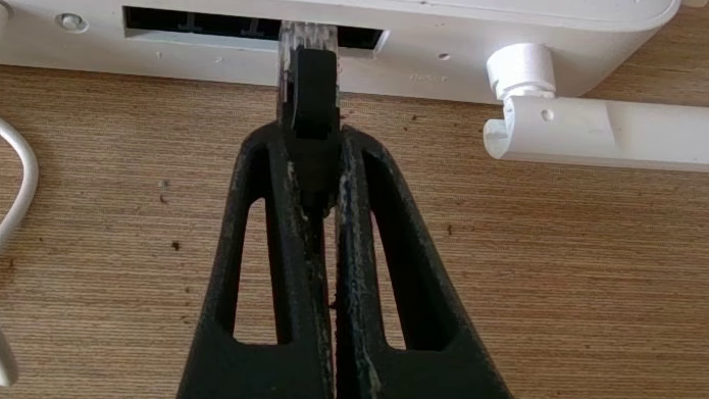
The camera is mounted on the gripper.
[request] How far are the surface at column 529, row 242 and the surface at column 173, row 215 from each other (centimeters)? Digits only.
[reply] 8
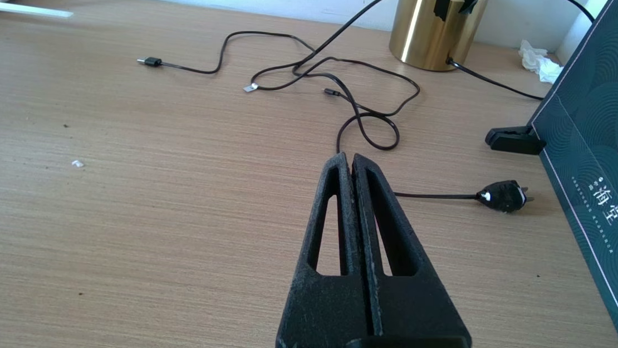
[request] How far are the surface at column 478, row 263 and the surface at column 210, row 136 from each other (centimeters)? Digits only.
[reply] 30
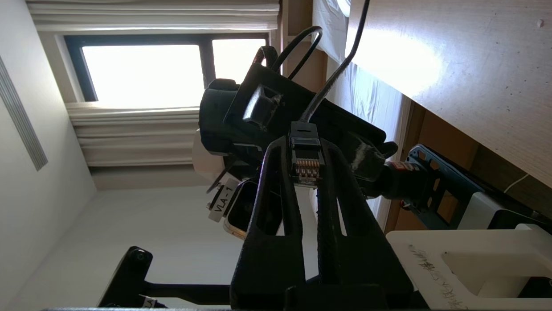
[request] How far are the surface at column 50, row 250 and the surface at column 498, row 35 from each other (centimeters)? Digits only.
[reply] 277
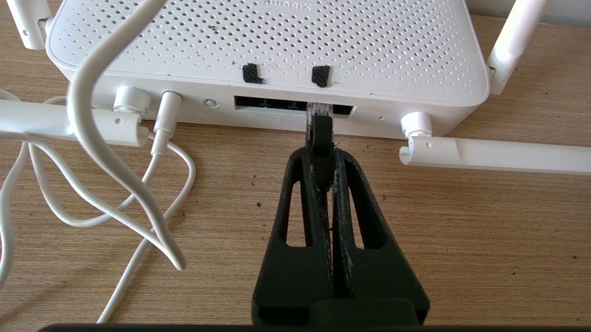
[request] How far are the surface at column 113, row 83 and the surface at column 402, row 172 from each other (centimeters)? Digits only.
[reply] 14
